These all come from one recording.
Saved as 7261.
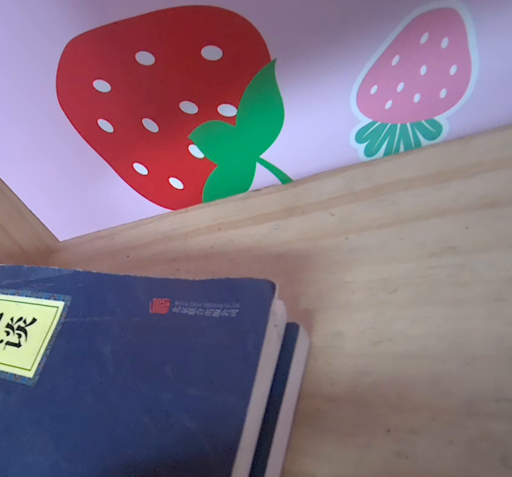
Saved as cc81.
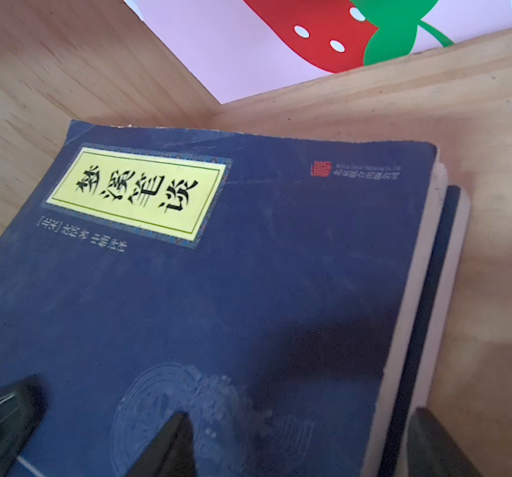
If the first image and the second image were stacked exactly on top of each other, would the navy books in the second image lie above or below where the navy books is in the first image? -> above
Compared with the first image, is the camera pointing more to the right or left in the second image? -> left
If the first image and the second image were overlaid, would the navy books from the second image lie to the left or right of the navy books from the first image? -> right
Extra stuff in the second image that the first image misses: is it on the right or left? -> left
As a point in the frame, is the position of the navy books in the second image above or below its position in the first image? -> above
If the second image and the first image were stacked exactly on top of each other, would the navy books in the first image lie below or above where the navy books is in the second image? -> below
